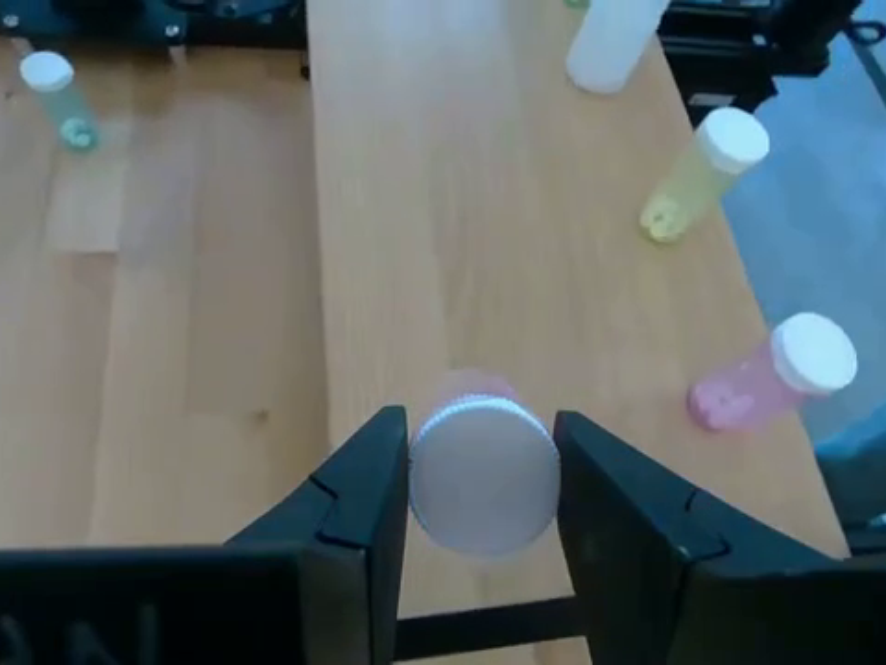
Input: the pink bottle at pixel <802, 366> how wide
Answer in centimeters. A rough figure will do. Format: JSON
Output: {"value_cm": 2}
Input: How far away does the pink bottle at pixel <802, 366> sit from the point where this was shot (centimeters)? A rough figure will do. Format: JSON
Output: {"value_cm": 19}
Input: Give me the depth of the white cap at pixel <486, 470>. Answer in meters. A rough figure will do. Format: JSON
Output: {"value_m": 0.10}
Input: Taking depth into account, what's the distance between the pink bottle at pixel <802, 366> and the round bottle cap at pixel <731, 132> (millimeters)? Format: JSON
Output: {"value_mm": 97}
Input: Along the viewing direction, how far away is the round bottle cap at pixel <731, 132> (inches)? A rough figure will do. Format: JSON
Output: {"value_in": 9}
